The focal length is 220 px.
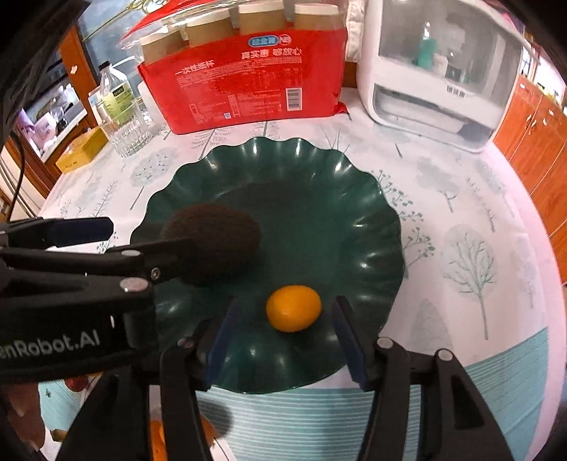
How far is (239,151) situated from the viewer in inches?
8.93

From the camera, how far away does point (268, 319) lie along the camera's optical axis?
15.4 cm

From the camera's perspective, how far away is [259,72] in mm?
216

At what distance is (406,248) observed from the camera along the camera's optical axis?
0.590 feet

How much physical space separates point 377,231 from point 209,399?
19.3cm

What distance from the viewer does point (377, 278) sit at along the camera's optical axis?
149mm

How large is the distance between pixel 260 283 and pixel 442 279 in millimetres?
168

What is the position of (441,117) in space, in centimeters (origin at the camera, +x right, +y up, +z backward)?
(24.6, 19.9, -22.9)

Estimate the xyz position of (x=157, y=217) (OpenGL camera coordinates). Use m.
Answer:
(-0.130, 0.027, -0.193)

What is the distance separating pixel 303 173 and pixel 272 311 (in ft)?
0.471

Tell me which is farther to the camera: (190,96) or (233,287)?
(190,96)

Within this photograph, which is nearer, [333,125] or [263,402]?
[263,402]

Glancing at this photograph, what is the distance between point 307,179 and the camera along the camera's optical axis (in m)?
0.213

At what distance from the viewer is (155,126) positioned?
344mm

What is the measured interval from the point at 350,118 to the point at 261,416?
39.1 centimetres

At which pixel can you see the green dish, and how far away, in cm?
(354, 198), 19.1 cm

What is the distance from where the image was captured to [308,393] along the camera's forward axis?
131 millimetres

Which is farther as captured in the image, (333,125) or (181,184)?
(333,125)

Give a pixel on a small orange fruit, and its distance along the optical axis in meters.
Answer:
[293, 307], 0.133 meters
